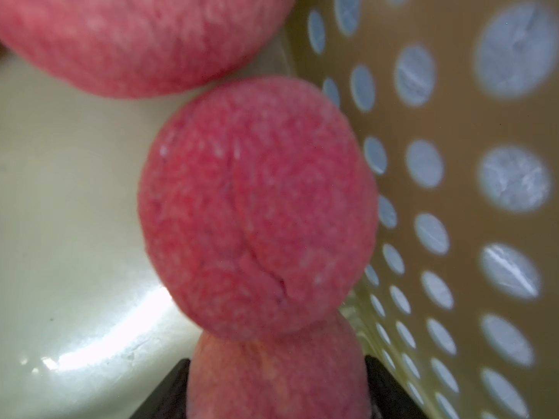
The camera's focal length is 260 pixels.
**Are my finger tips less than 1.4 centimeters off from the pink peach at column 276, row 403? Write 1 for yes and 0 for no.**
0

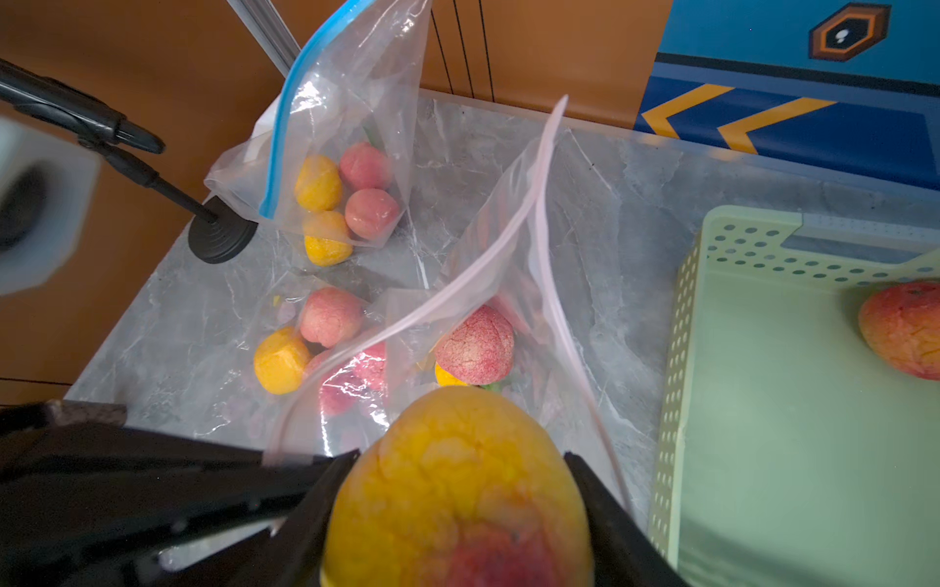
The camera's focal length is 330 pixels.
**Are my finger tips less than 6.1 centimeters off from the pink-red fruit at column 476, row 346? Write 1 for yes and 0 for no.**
0

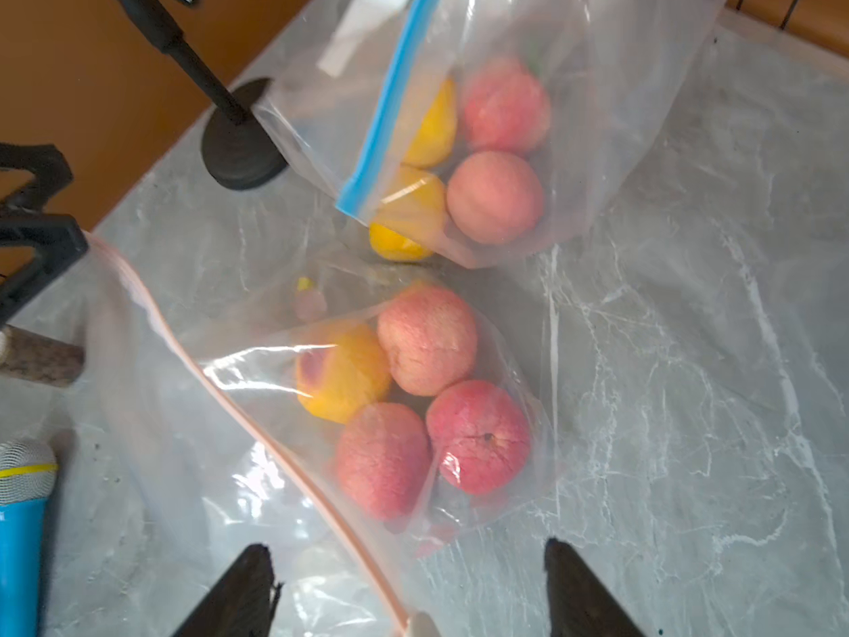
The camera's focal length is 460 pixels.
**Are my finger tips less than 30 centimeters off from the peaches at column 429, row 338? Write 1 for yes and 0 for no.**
1

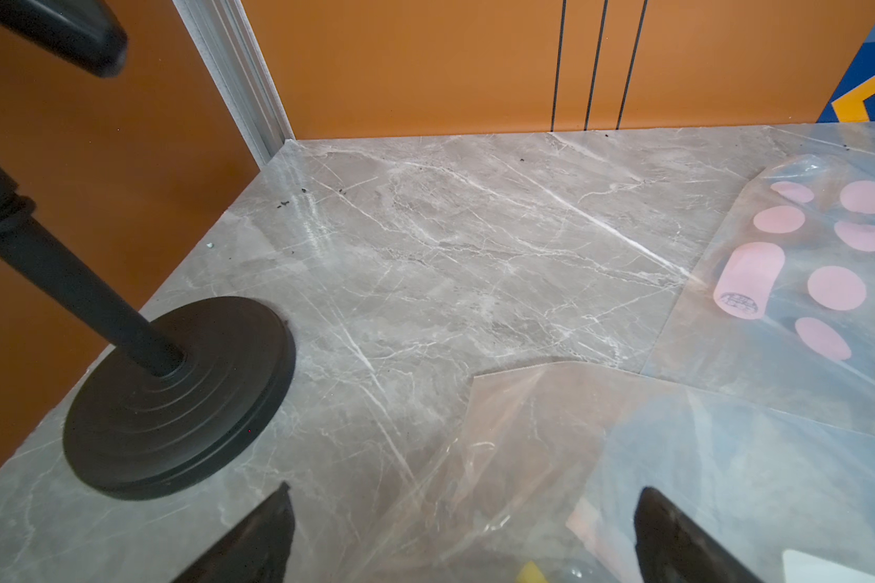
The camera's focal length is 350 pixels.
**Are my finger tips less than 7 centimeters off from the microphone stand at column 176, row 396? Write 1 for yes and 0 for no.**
0

